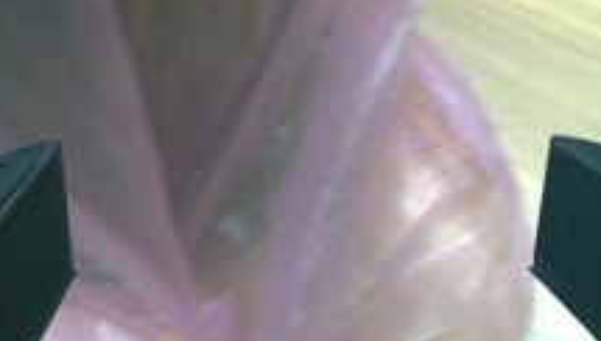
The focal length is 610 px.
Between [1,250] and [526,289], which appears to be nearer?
[1,250]

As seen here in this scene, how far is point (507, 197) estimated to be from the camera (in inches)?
10.14

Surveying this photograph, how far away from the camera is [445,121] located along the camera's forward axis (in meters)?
0.281

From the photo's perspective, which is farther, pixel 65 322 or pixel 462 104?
pixel 462 104

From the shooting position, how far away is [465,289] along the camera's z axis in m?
0.237

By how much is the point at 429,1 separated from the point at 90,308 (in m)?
0.229

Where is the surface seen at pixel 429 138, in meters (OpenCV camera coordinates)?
(0.057, -0.015, 0.276)

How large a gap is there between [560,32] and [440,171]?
0.347ft

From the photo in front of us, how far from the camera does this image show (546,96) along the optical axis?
285 mm

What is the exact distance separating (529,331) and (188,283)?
12.5cm

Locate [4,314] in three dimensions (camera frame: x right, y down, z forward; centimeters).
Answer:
(-3.7, 1.8, 7.3)

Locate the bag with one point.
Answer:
(289,211)

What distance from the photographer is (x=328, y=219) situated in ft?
0.809

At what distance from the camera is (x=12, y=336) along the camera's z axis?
76 millimetres

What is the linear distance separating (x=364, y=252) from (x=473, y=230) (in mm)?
44

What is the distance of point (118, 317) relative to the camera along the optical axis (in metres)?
0.238

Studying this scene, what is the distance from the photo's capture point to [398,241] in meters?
0.250
